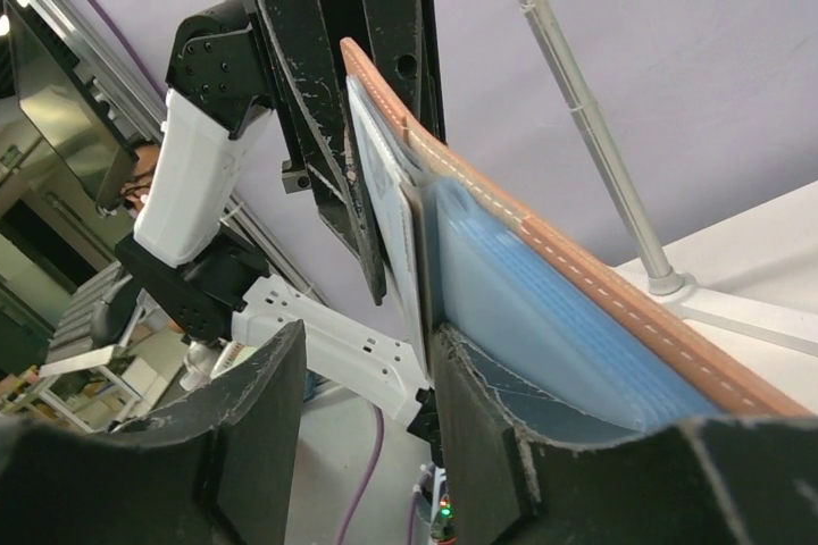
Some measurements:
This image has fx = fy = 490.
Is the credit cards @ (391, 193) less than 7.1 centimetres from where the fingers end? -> yes
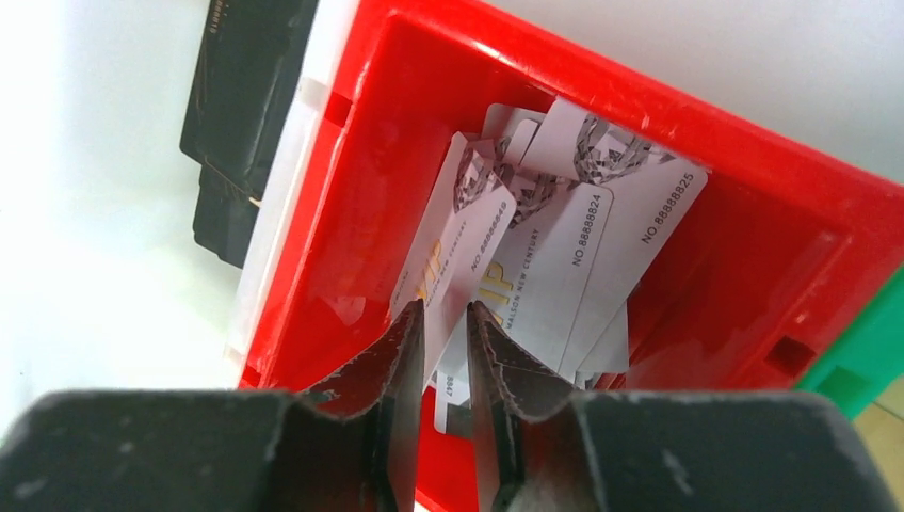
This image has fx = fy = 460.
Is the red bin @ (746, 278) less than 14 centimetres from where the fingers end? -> yes
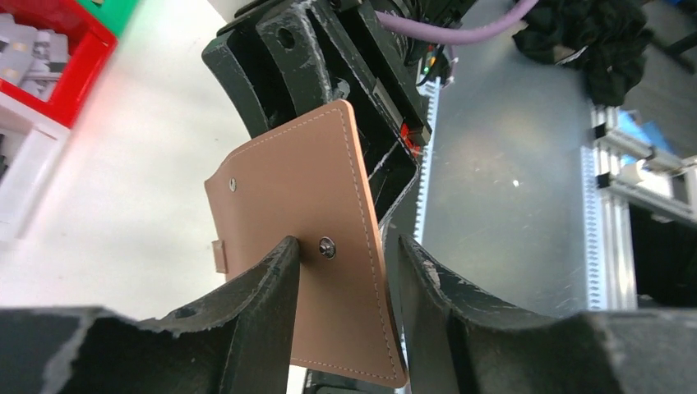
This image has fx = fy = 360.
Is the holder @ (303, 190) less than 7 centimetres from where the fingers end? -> yes
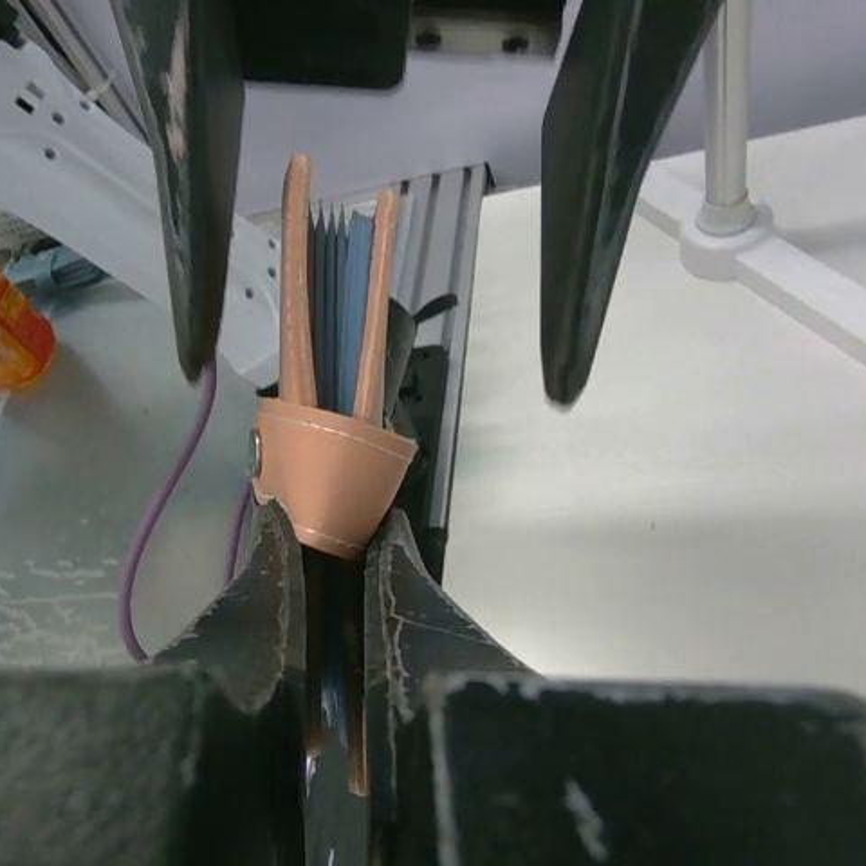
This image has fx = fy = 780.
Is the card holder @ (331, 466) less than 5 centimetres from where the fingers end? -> yes
